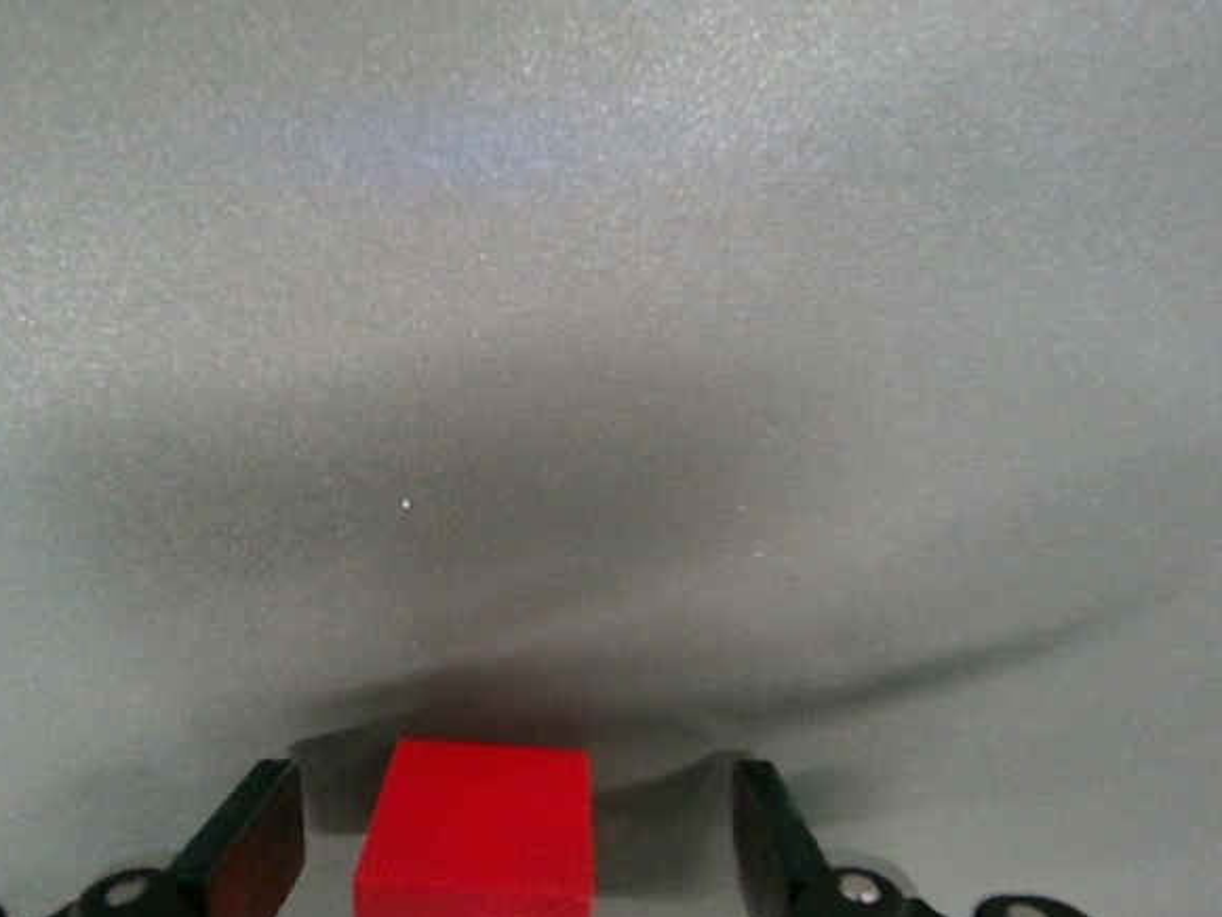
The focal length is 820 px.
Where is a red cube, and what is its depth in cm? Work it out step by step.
Pixel: (479, 875)
Endpoints: (355, 875), (595, 875)
Span in the image = 595 - 355 = 240 px
Real span ≈ 3.4 cm
Depth = focal length · real span / span in the image = 820 · 3.4 / 240 = 11.6 cm
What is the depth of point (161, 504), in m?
0.132
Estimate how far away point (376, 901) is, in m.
0.115
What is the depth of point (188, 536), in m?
0.133
